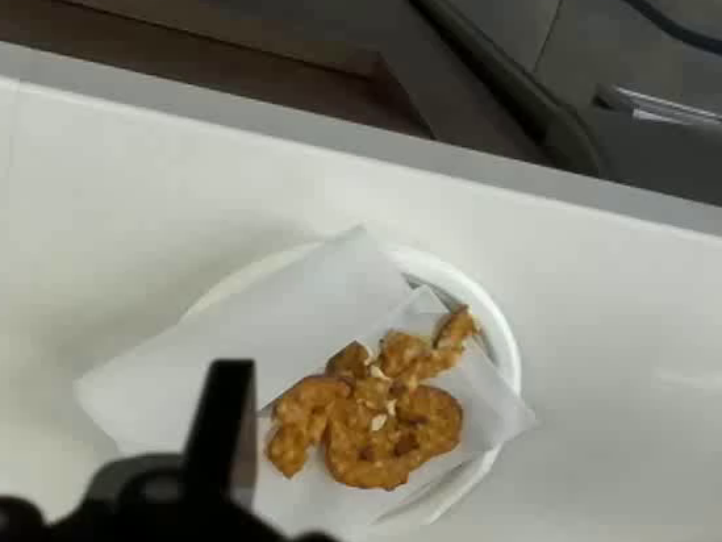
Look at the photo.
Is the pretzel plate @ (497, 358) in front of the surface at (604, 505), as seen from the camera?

yes

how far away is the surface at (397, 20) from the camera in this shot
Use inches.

Depth: 28.1 inches.

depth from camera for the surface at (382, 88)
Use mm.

It's about 566 millimetres away.

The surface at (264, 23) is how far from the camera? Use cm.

Maybe 56.7 centimetres.

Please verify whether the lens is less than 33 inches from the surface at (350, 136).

yes

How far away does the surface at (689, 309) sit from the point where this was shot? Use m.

The camera is 0.412 metres from the surface at (689, 309).

